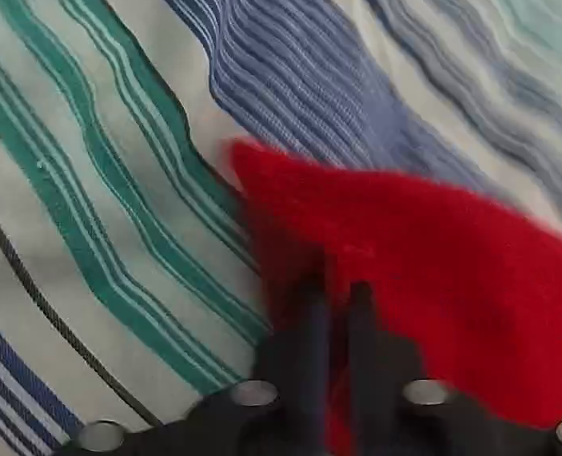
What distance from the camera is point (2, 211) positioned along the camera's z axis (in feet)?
0.339

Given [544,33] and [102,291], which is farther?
[544,33]

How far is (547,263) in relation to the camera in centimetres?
14.9

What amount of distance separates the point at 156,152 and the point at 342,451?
8.7cm

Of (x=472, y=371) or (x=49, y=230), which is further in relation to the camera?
(x=472, y=371)

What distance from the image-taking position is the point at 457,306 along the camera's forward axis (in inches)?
5.46

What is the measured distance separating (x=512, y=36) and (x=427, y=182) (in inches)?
3.84

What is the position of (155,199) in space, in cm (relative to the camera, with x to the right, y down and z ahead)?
(-3.1, -0.7, 12.0)

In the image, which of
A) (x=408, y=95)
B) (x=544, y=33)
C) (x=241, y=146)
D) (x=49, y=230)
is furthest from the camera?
(x=544, y=33)

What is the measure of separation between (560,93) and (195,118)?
155 millimetres

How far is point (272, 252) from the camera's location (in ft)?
0.414

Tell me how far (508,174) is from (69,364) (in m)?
0.147

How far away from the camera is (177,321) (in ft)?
0.377

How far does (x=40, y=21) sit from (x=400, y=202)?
0.112m

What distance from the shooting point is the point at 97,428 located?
0.241 ft

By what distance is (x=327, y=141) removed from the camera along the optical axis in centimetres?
14.1

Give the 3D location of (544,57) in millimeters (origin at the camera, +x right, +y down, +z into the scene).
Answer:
(116, -74, 189)

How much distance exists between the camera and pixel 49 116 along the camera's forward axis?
0.112 m

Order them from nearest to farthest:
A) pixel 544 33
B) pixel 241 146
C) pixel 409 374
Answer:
pixel 409 374 → pixel 241 146 → pixel 544 33

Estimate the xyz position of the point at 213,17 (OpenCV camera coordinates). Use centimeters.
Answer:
(-2.0, -6.0, 13.4)

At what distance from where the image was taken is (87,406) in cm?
10.0

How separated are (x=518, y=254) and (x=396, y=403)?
0.089 m

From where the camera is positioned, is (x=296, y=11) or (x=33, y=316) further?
(x=296, y=11)
